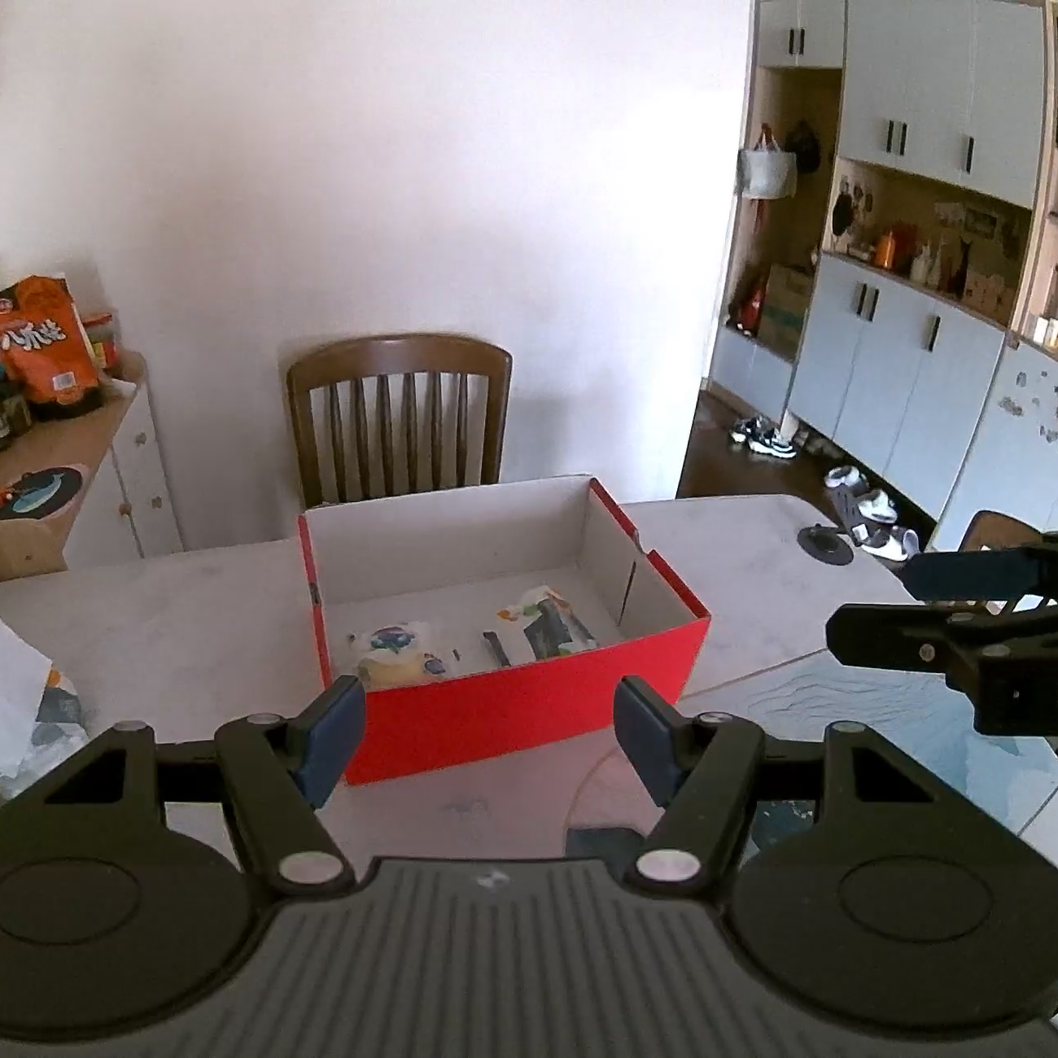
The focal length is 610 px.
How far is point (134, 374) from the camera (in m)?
0.99
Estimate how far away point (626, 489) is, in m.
1.60
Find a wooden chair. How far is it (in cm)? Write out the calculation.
Pixel: (399, 415)
Edge pixels: (292, 428), (508, 400)
Size in pixels = √((508 - 292)² + (428 - 400)²) = 218 px
True size ≈ 43.9 cm
Distance = focal length × true size / size in pixels = 610 × 43.9 / 218 = 122.8 cm
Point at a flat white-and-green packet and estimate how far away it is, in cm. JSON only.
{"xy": [544, 627], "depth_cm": 49.4}
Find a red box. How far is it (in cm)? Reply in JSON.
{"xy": [520, 717], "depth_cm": 41.9}
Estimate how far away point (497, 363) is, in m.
1.18
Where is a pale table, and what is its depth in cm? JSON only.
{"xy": [170, 618], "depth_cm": 53.6}
